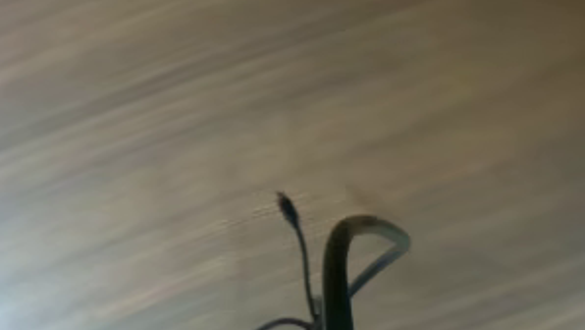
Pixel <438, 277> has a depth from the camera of 461 millimeters.
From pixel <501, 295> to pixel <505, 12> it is 219 millimeters.
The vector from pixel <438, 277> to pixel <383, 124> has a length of 121 millimeters.
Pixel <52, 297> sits 485 millimeters from the camera.
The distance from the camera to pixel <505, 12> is 492 millimeters.
